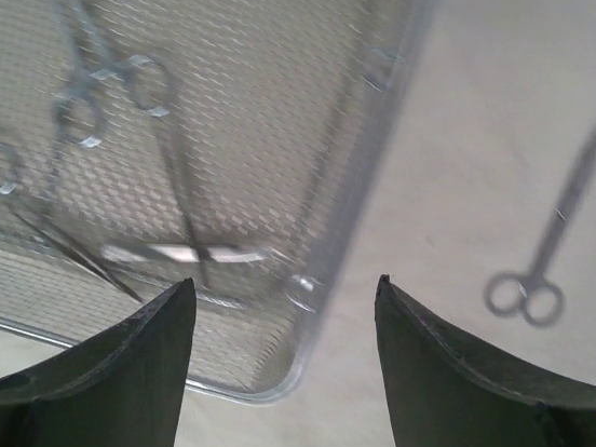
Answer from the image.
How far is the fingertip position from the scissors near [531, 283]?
21.5 cm
